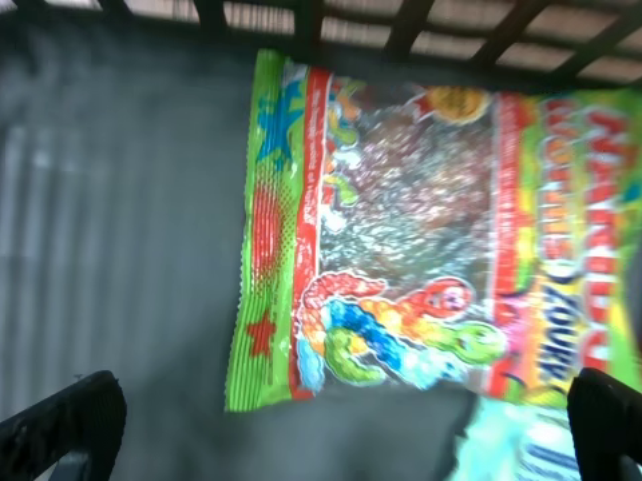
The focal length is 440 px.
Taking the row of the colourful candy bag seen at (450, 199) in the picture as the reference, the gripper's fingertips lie below it.
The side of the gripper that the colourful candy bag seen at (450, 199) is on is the right.
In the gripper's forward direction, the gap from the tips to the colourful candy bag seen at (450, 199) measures 8.5 cm.
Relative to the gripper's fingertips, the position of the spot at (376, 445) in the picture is lower.
